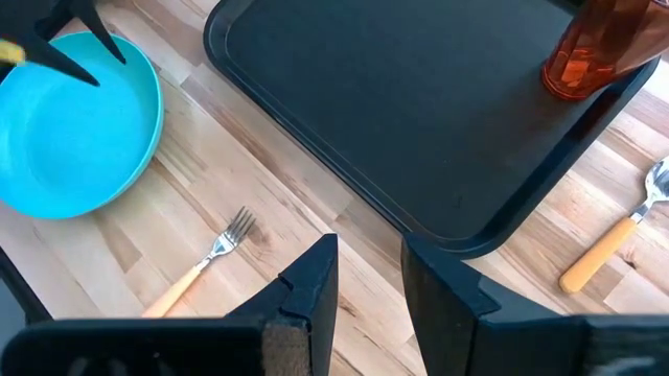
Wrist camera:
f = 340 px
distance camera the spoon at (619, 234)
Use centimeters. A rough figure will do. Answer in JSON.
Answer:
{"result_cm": 34}
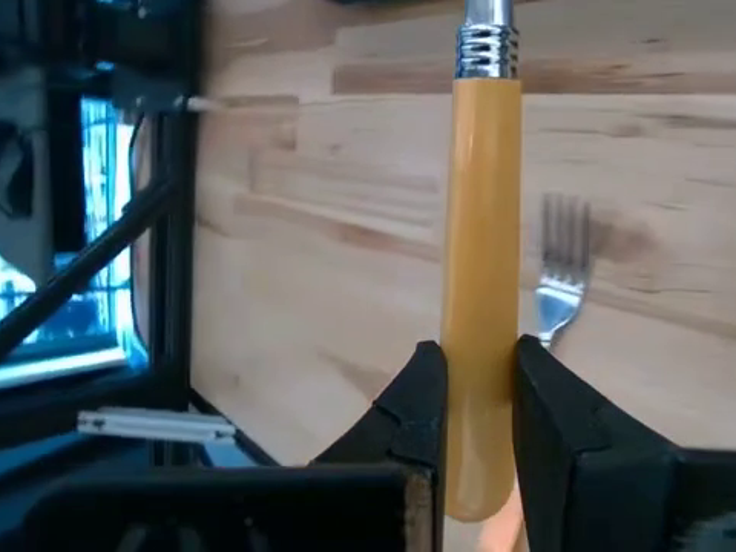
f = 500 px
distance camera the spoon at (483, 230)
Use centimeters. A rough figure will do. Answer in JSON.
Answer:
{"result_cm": 10}
